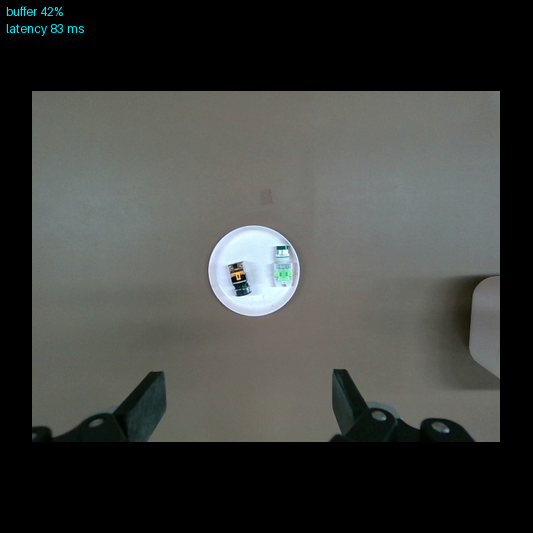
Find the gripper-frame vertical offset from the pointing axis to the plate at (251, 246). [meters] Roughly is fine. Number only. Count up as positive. +0.07
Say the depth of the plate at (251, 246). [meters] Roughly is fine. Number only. 0.58
